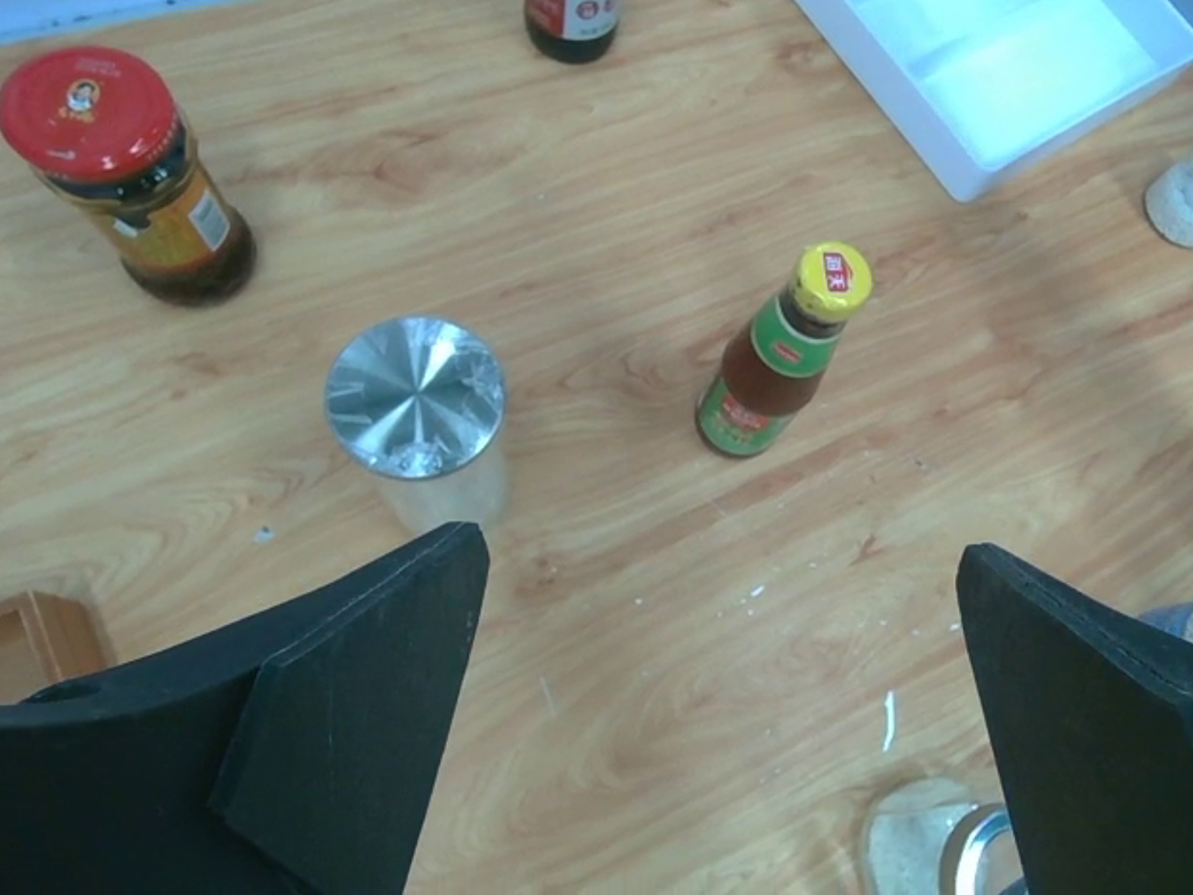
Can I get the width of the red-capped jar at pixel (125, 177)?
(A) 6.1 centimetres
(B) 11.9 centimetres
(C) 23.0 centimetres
A
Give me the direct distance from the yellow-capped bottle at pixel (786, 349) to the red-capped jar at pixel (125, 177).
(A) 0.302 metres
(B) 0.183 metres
A
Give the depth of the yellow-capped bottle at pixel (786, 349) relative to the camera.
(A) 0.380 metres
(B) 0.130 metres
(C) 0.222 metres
A
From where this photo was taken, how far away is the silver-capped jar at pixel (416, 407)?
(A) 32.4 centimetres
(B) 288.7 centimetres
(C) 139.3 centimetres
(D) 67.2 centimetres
A
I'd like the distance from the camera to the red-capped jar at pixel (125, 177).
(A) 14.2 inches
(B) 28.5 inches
A
